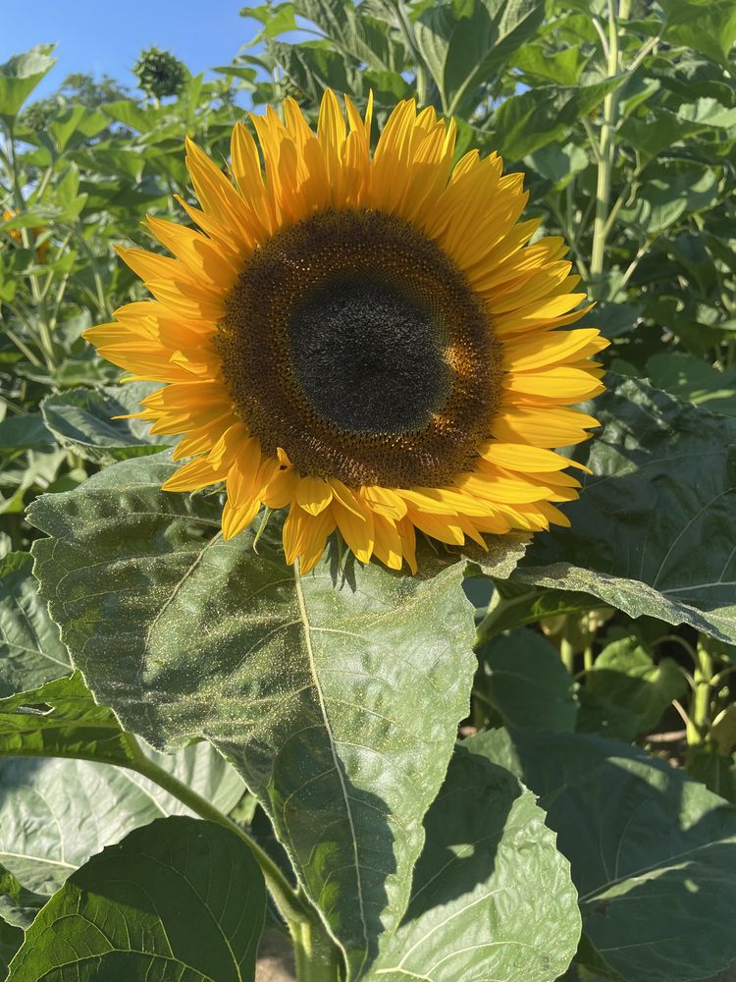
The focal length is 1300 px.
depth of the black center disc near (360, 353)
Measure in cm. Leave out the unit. 47.0
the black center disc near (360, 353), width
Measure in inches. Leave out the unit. 4.3
